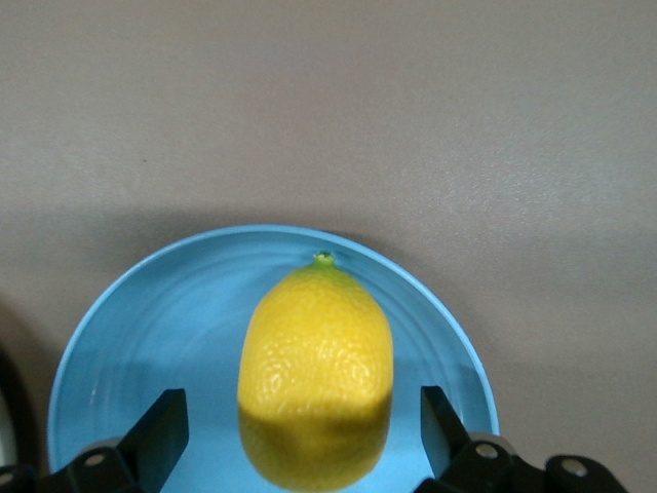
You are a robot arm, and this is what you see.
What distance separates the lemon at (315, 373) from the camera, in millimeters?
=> approx. 131 millimeters
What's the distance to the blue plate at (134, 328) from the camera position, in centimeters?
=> approx. 18.0 centimeters
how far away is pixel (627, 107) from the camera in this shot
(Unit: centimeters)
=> approx. 17.7 centimeters
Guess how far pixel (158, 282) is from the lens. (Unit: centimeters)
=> approx. 17.5 centimeters
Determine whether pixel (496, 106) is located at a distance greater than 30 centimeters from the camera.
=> no
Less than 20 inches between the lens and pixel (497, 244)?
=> yes
